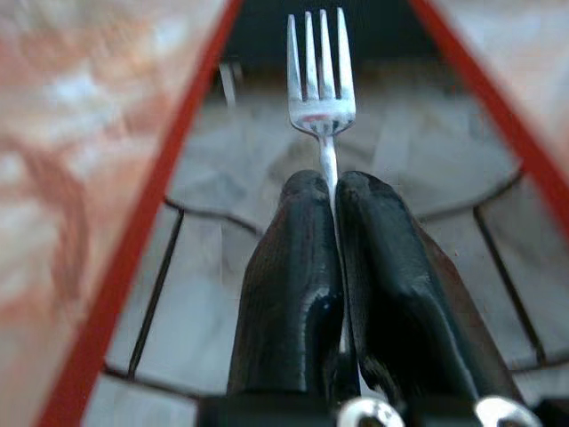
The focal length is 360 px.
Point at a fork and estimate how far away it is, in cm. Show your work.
Position in the image: (318, 113)
Edge pixels: (289, 119), (355, 113)
Size in pixels = √((355 - 289)² + (119 - 113)²) = 66 px
Actual size ≈ 2.2 cm
Depth = focal length × actual size / size in pixels = 360 × 2.2 / 66 = 12.0 cm
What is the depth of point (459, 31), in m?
0.237
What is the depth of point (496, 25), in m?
0.227
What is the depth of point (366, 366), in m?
0.069
